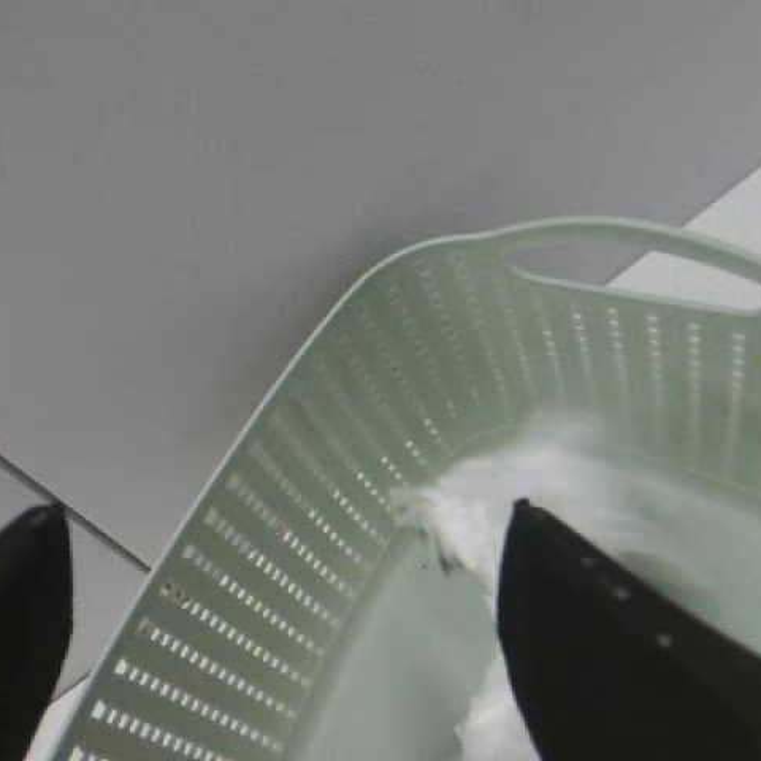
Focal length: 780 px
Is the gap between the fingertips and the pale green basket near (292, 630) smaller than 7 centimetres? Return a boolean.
false
